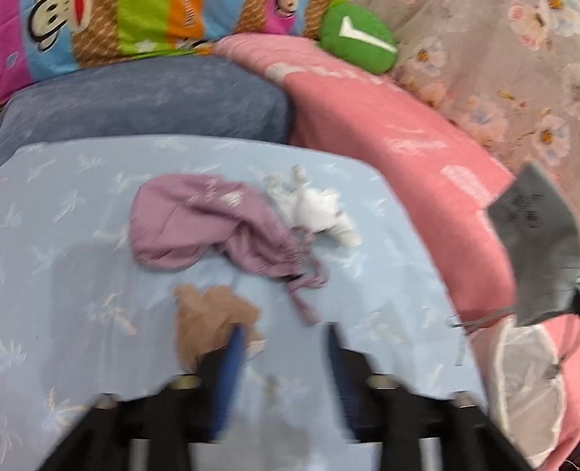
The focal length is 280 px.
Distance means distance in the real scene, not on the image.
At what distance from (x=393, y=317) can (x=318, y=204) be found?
0.147 m

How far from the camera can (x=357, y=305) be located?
272 mm

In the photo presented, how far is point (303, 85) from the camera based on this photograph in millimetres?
605

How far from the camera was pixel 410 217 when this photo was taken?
18.62 inches

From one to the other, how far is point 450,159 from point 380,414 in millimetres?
655

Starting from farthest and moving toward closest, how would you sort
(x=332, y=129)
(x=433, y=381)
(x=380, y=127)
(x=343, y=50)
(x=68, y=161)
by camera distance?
(x=343, y=50) > (x=332, y=129) > (x=380, y=127) > (x=68, y=161) > (x=433, y=381)

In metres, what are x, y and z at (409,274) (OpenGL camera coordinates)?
(0.153, -0.047, -0.327)

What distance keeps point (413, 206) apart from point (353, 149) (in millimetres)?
169

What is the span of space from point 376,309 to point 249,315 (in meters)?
0.149

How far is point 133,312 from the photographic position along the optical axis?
0.199 meters

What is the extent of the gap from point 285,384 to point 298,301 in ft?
0.262

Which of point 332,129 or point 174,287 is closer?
point 174,287

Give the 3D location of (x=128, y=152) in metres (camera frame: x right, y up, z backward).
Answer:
(-0.223, 0.120, -0.326)

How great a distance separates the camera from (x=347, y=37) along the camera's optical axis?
0.898m

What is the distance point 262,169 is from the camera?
371mm

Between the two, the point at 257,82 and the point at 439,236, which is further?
the point at 257,82

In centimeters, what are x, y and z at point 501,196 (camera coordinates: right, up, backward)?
(14.2, 3.0, -14.5)

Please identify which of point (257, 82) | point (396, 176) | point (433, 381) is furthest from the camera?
point (257, 82)

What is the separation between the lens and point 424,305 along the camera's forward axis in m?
0.300

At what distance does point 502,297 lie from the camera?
360 millimetres

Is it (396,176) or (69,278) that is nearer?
(69,278)

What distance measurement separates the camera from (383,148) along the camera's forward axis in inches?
19.16

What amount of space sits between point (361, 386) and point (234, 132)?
24.44 inches
